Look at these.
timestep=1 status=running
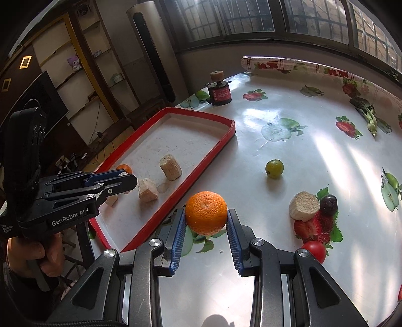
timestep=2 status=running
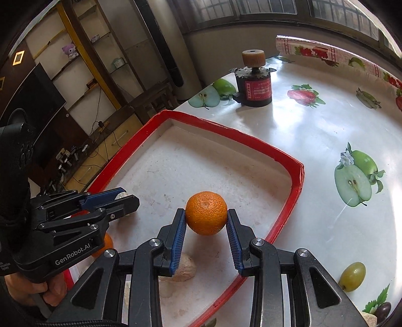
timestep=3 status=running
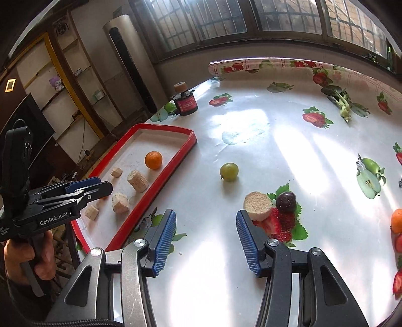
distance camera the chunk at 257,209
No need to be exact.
161 millimeters

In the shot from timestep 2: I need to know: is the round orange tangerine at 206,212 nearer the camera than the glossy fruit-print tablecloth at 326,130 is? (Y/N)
Y

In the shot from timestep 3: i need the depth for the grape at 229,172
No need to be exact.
217 millimeters

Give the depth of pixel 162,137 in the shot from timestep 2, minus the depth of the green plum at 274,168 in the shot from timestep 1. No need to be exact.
30 millimeters

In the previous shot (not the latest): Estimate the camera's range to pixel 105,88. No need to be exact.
1328 millimeters

